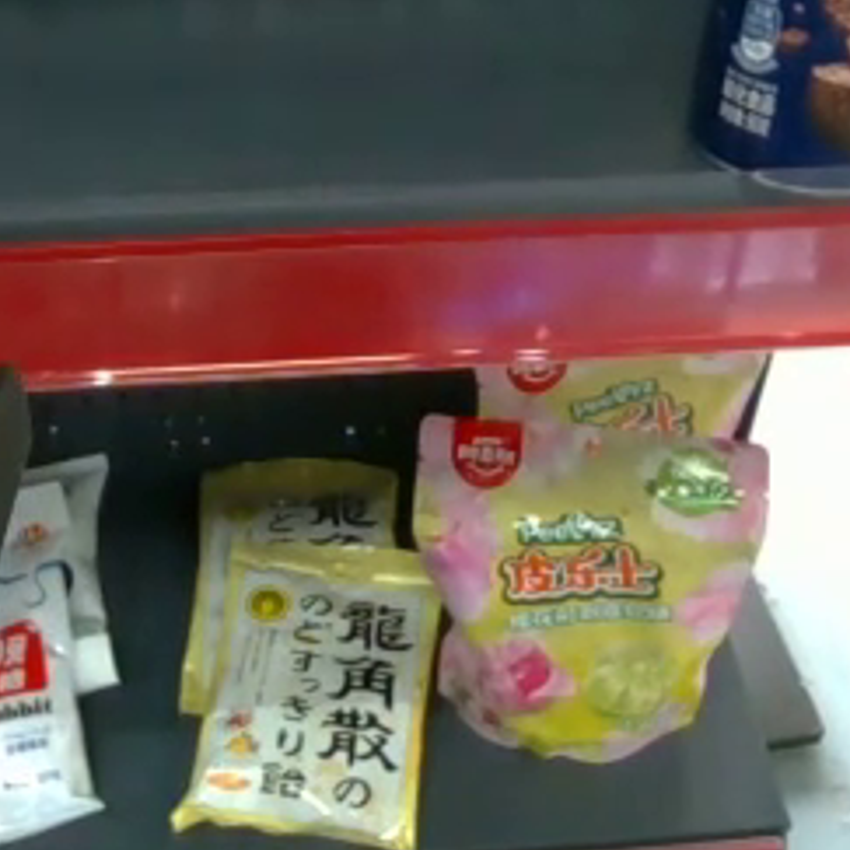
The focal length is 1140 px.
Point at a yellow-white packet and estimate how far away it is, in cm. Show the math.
Pixel: (313, 736)
Opposite edges: (218, 683), (424, 704)
Apparent size = √((424 - 218)² + (704 - 683)²) = 207 px
Physical size ≈ 12.4 cm
Distance from the camera = focal length · physical size / apparent size = 1140 · 12.4 / 207 = 68.3 cm
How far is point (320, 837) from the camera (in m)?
0.638
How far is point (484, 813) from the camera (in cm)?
66.1
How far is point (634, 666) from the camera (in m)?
0.651
